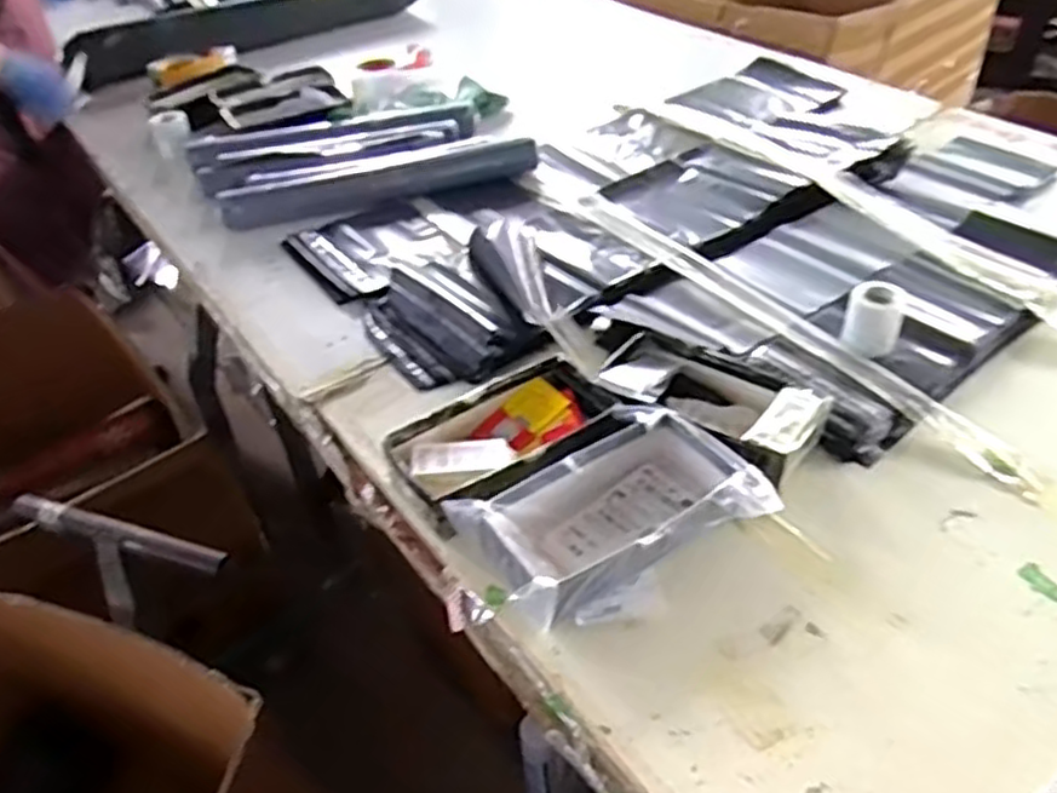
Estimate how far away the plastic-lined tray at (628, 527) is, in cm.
75.6
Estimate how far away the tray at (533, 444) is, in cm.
82.8
